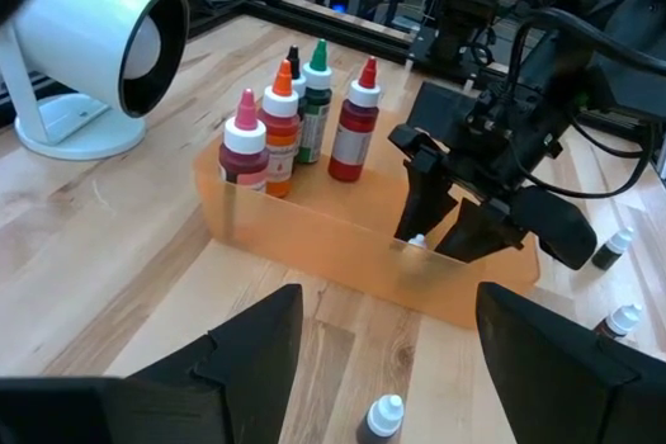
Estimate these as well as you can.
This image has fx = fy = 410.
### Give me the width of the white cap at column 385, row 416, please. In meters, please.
0.017

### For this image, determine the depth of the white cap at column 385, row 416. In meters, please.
0.211

